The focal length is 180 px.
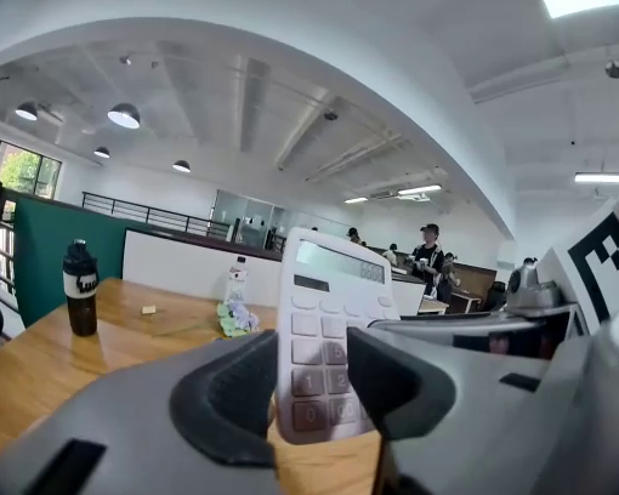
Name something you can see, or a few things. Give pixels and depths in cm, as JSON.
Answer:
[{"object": "calculator", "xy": [328, 322], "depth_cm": 12.5}]

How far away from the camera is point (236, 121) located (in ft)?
11.811

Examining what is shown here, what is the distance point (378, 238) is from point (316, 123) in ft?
12.424

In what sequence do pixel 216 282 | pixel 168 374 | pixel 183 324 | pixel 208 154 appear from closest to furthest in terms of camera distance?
pixel 168 374 → pixel 183 324 → pixel 216 282 → pixel 208 154

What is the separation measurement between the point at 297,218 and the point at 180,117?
4379 millimetres

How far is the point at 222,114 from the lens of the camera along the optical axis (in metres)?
3.362

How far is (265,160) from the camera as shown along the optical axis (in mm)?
5314

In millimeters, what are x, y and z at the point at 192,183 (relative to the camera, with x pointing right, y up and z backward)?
(-3439, 1858, -4657)

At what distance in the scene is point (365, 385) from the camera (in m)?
0.093

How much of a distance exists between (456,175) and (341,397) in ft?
7.211

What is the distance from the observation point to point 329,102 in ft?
7.861

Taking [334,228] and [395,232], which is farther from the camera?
[334,228]

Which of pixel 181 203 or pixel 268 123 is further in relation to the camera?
pixel 181 203

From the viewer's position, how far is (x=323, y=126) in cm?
333.7

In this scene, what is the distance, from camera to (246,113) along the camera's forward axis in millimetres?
3342

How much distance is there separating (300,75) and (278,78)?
178.6 cm

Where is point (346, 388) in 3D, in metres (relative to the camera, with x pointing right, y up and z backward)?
(0.026, -0.101, -0.111)

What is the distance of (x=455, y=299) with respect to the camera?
10.555 ft
